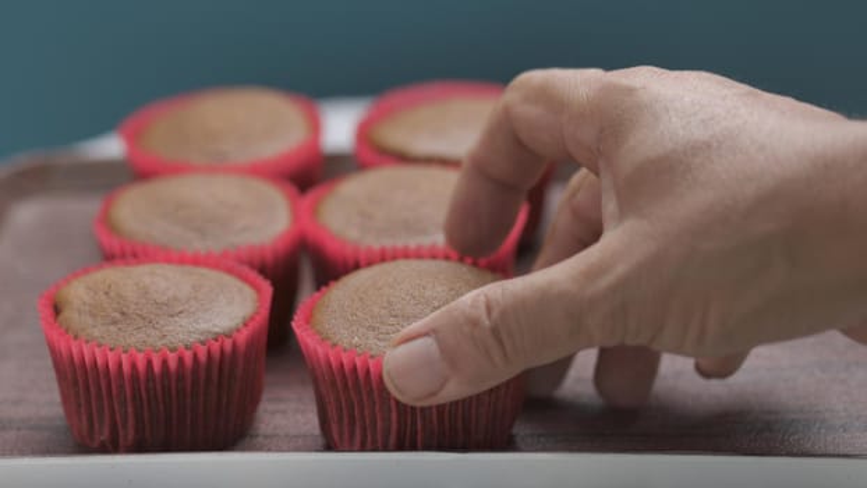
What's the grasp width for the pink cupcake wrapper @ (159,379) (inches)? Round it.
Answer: 2 inches.
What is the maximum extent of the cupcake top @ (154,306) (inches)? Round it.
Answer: 2 inches.
